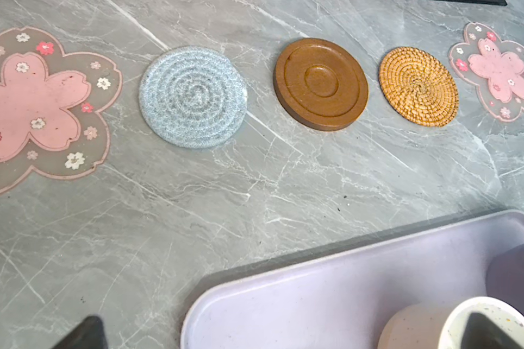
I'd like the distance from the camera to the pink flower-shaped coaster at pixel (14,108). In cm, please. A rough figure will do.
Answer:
31 cm
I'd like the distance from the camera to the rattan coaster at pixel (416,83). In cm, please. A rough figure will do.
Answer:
45 cm
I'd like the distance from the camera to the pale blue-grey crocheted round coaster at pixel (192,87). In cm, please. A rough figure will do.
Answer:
36 cm
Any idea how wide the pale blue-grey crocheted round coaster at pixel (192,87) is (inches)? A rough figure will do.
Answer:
4 in
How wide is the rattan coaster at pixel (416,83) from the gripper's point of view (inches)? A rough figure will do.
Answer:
4 in
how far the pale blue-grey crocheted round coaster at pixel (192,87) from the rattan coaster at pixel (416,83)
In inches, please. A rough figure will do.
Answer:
11 in
